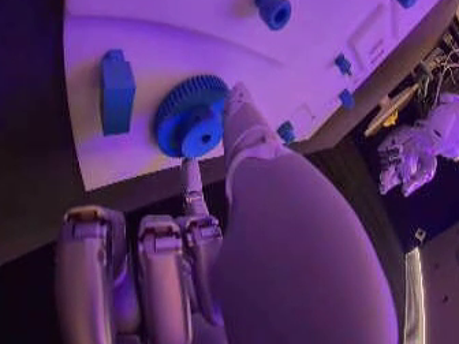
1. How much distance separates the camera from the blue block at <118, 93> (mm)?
Roughly 53mm from the viewpoint.
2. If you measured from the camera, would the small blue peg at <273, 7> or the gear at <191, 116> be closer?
The small blue peg is in front.
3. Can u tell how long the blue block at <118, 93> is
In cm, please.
Maybe 3.1cm.
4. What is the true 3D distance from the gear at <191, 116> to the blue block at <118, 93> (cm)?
That's roughly 5.5cm.
